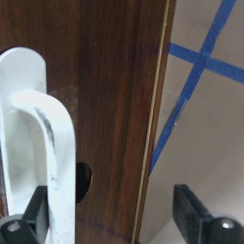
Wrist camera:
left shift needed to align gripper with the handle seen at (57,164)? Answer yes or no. yes
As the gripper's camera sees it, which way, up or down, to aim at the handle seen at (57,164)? Up from the camera's view.
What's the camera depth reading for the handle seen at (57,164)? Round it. Close to 12 centimeters.
